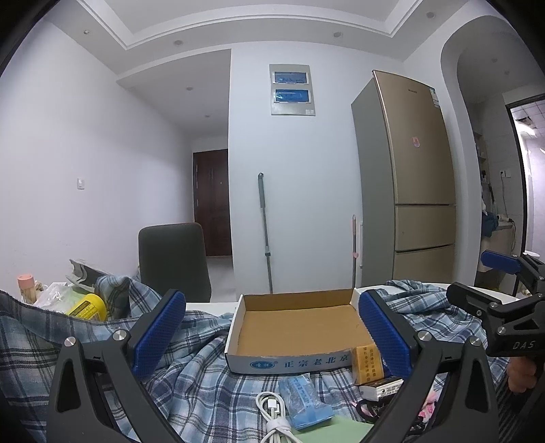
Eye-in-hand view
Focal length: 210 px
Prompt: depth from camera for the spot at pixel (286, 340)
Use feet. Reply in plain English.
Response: 1.1 feet or so.

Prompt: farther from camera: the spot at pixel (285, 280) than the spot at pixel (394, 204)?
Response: yep

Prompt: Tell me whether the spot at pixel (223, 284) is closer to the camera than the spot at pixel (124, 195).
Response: nope

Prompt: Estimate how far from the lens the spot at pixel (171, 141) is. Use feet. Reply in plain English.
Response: 9.8 feet, roughly.

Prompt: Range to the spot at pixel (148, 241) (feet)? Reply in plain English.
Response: The spot at pixel (148, 241) sits about 2.9 feet away.

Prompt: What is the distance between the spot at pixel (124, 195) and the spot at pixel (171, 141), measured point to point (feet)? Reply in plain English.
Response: Roughly 5.2 feet.

